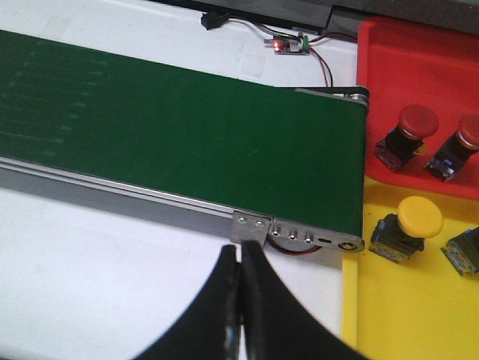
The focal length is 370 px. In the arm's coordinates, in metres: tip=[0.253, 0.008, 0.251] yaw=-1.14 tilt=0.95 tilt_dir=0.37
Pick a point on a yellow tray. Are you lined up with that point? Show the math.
Yellow tray: pixel (404, 301)
Going straight down, the gripper lands: below the image
Offset right in the image: about 0.168 m
Offset up in the image: about 0.053 m
Image right, in the arm's axes = (cos(yaw), sin(yaw)) = (cos(-1.14), sin(-1.14)) = (0.418, -0.909)
Image up, in the arm's axes = (-sin(yaw), cos(yaw)) = (0.909, 0.418)
Move = offset right * image right + offset up * image up = 0.168 * (0.418, -0.909) + 0.053 * (0.909, 0.418) = (0.118, -0.131) m
Target = tip + move = (0.253, 0.008) + (0.118, -0.131) = (0.371, -0.123) m
Length of the move = sqrt(0.118^2 + (-0.131)^2) = 0.176 m
Lined up (within 0.02 m)? 0.176 >= 0.02, so no
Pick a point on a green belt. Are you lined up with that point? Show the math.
Green belt: pixel (173, 127)
Going straight down, the gripper lands: below the image
Offset right in the image: about -0.054 m
Offset up in the image: about 0.192 m
Image right, in the arm's axes = (cos(yaw), sin(yaw)) = (cos(-1.14), sin(-1.14)) = (0.418, -0.909)
Image up, in the arm's axes = (-sin(yaw), cos(yaw)) = (0.909, 0.418)
Move = offset right * image right + offset up * image up = -0.054 * (0.418, -0.909) + 0.192 * (0.909, 0.418) = (0.152, 0.129) m
Target = tip + move = (0.253, 0.008) + (0.152, 0.129) = (0.405, 0.137) m
Length of the move = sqrt(0.152^2 + 0.129^2) = 0.199 m
Lined up (within 0.02 m)? 0.199 >= 0.02, so no
